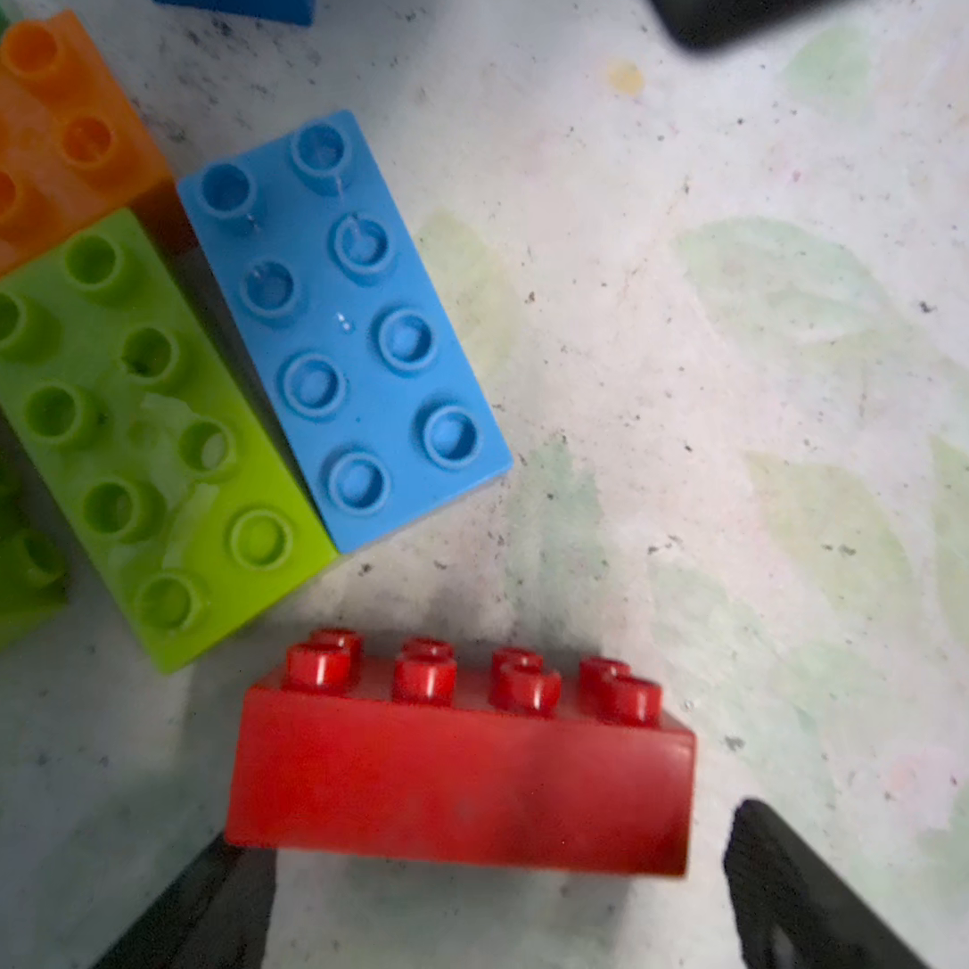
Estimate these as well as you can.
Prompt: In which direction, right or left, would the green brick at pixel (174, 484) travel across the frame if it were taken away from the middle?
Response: left

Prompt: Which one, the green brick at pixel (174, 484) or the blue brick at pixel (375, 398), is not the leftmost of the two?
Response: the blue brick

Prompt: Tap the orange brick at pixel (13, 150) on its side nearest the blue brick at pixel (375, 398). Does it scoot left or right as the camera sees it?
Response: left

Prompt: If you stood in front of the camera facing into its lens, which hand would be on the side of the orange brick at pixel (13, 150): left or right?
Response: right

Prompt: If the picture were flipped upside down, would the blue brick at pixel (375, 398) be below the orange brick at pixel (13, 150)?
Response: no

